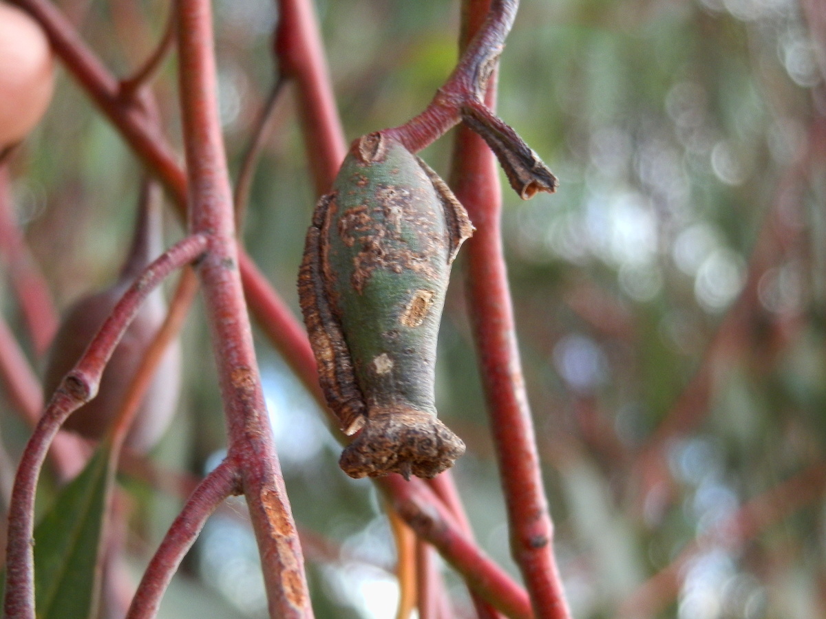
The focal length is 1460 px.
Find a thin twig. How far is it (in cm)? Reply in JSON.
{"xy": [150, 62], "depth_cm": 14.7}
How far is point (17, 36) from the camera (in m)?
0.144
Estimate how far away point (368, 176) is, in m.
0.090
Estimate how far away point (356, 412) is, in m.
0.088
